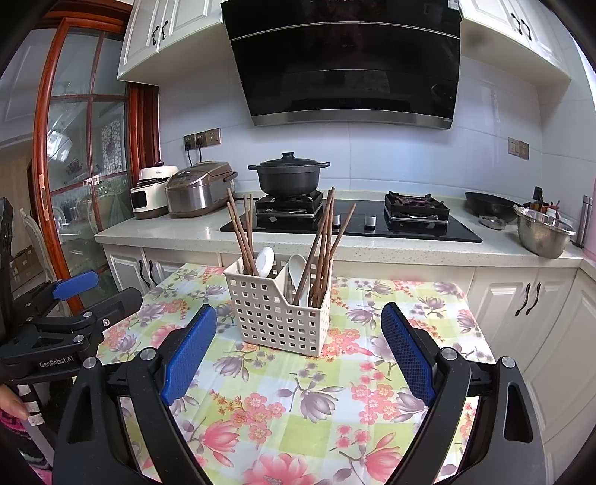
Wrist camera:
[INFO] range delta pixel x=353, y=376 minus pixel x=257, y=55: -36.8 cm
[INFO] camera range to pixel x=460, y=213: 79.4 cm
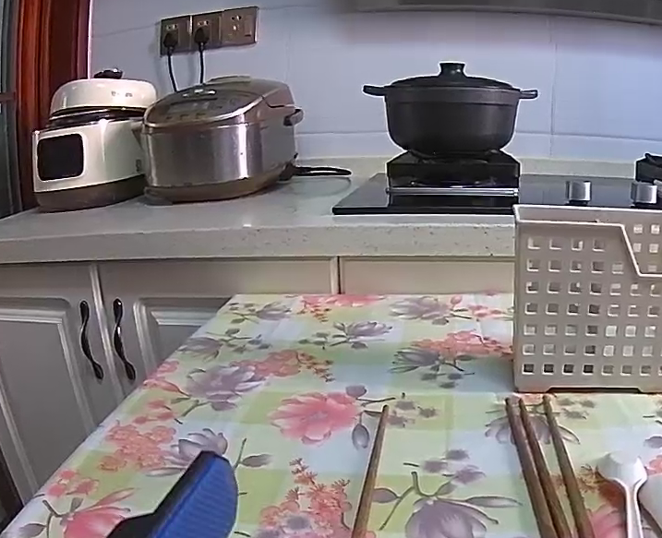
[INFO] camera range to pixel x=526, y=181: 104.8 cm
